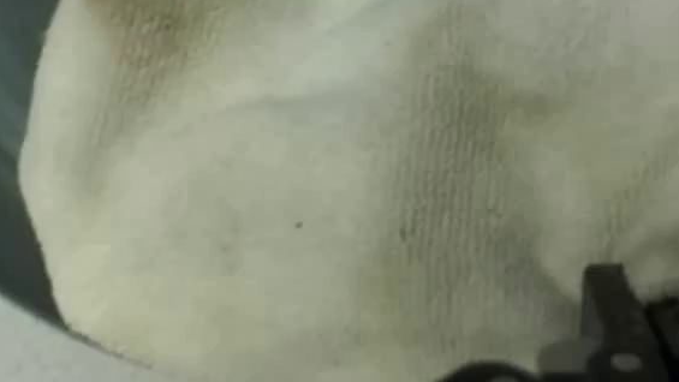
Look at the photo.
**Question:** What is the depth value of the cloth located at x=263, y=209? A rough figure will do.
**Answer:** 18 centimeters

**Question:** Taking 10 centimeters as the threshold, is pixel x=114, y=231 beyond it from the camera? (yes/no)
**Answer:** Yes

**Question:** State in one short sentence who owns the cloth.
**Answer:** I can't tell from the photo who owns the cloth.

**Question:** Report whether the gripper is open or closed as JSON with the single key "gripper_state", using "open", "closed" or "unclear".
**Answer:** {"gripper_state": "unclear"}

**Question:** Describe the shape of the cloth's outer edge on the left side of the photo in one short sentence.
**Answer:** The cloth's left edge is rounded and curves outward.

**Question:** If you measured from the camera, would pixel x=126, y=336 or pixel x=639, y=208 be closer?
**Answer:** Pixel x=639, y=208

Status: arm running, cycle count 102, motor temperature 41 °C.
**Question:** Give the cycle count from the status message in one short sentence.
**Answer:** The cycle count is 102.

